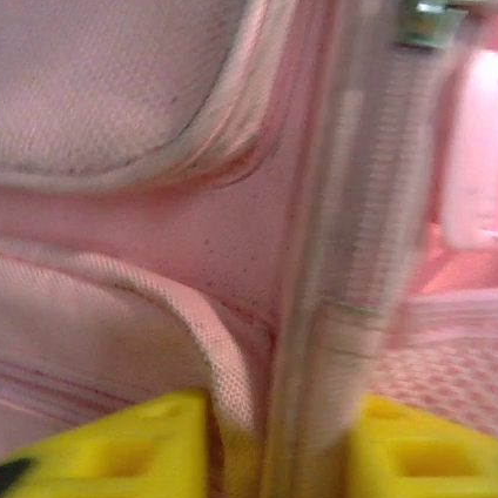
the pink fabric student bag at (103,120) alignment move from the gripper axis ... Left 3.2 centimeters; up 5.4 centimeters.
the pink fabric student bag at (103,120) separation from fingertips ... 6.6 centimeters.
